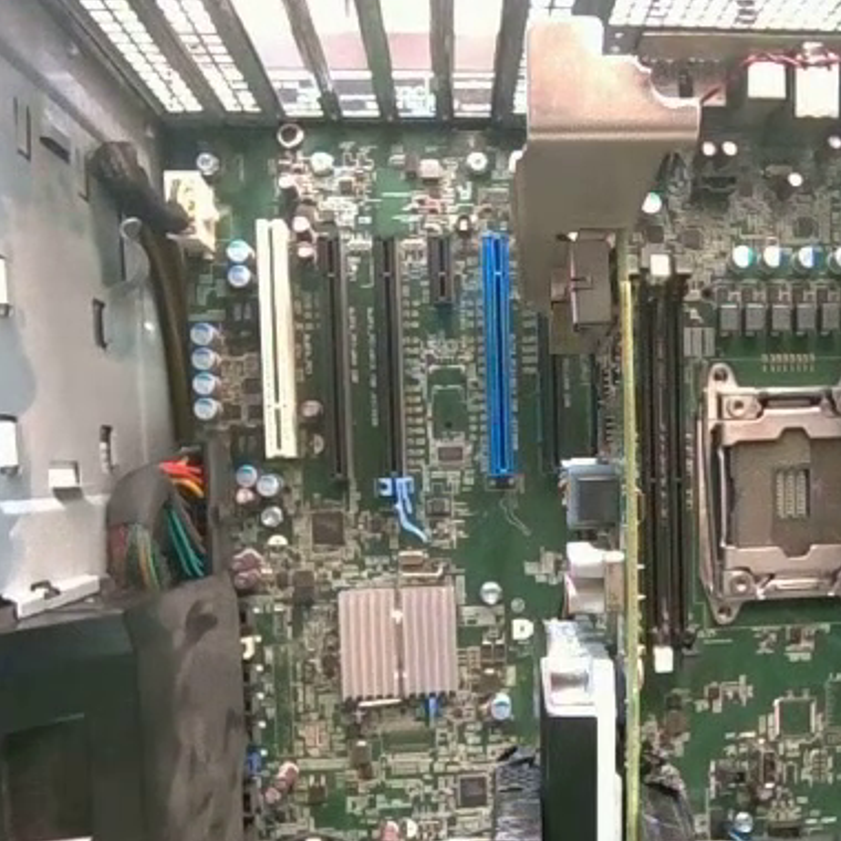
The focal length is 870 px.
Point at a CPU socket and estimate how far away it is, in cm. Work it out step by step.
Location: (788, 457)
Opposite edges: (788, 389), (792, 599)
Apparent size = sqrt((792 - 788)^2 + (599 - 389)^2) = 210 px
Real size: about 8.4 cm
Depth = focal length * real size / apparent size = 870 * 8.4 / 210 = 34.8 cm
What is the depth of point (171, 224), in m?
0.28
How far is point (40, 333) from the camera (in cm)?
22.8
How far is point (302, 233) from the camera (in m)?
0.32
